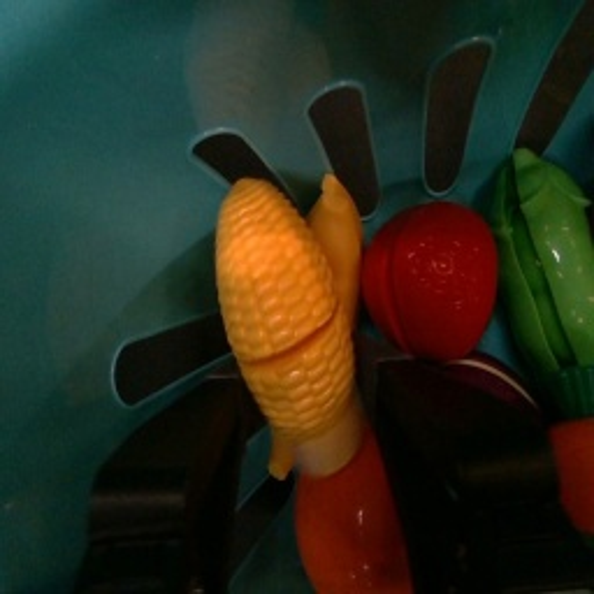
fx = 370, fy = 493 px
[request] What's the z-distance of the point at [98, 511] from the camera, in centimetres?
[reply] 6.9 centimetres.
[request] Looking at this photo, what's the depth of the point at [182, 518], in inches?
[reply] 2.7 inches.
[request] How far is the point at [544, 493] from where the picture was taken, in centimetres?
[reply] 7.2 centimetres.
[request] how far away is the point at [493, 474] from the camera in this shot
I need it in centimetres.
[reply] 7.1 centimetres.
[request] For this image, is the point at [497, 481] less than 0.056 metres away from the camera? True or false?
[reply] False.
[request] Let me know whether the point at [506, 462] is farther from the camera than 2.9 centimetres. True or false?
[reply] True.
